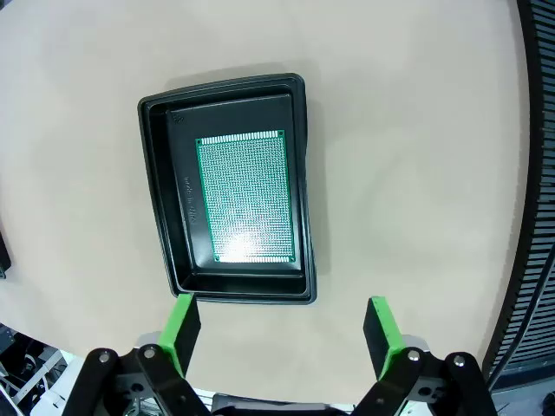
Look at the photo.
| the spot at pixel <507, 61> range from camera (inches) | 7 |
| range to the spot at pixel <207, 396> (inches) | 23 |
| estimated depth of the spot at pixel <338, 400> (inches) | 13 |
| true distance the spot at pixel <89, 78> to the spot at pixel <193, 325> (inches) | 11 |
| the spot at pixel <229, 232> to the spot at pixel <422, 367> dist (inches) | 9 |
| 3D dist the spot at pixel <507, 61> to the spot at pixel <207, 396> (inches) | 29 |
